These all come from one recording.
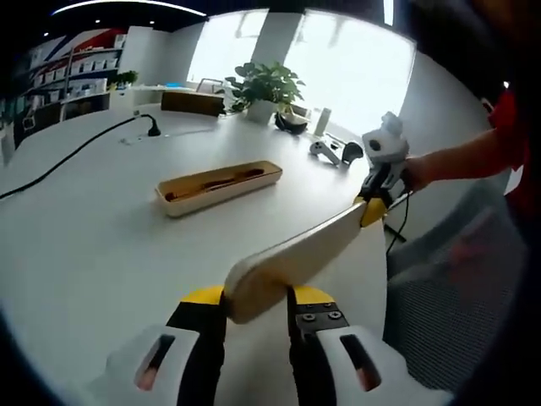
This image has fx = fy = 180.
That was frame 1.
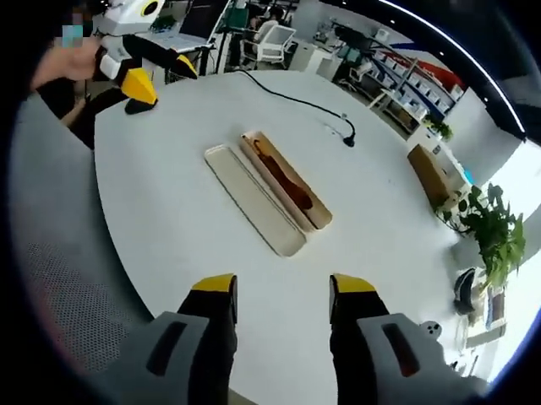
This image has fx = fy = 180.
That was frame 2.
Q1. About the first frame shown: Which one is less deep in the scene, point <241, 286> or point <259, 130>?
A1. Looks like point <241, 286>.

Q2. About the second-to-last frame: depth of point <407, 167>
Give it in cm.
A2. 22.4 cm from the camera.

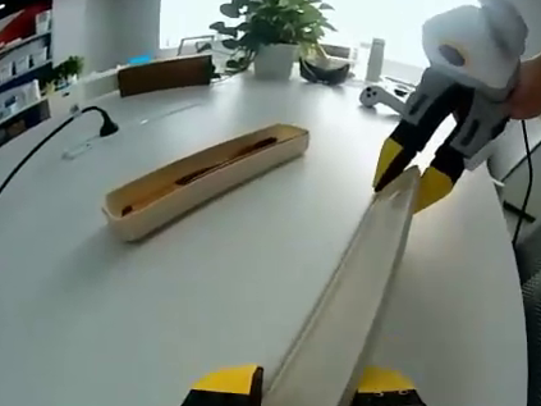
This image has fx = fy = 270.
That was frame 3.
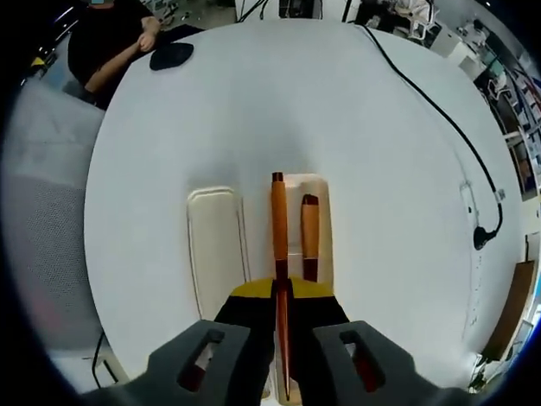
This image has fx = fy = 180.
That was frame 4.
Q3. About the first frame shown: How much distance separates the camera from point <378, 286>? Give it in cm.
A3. Roughly 20.1 cm.

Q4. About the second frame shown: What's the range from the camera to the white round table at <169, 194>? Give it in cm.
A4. Roughly 24.9 cm from the viewpoint.

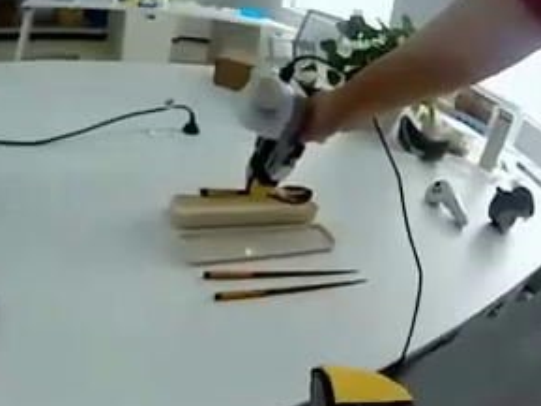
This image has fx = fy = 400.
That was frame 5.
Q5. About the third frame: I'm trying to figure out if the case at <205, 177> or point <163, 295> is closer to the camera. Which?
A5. It's point <163, 295>.

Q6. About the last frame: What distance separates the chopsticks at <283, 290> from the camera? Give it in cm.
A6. It's 49.2 cm away.

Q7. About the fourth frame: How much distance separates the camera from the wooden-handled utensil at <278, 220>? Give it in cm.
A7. The wooden-handled utensil at <278, 220> sits about 12.3 cm away.

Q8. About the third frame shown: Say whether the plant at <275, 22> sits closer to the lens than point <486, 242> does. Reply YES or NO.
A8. NO

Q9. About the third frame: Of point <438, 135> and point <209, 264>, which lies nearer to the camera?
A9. Point <209, 264>, I think.

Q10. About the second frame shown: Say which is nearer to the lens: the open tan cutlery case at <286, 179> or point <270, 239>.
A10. Point <270, 239> is in front.

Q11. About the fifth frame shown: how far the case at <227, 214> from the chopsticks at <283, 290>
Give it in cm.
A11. Roughly 14.4 cm.

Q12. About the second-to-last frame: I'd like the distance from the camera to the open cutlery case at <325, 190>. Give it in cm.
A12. It's about 15.5 cm away.

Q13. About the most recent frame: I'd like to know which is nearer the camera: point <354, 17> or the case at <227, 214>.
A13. The case at <227, 214> is the nearer one.

